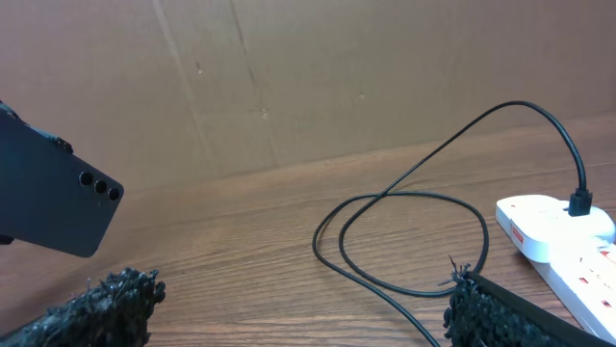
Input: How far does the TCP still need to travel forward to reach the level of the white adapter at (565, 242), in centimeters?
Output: ~13.7 cm.
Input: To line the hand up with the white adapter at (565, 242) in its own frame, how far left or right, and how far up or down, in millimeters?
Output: Right by 213 mm, down by 87 mm.
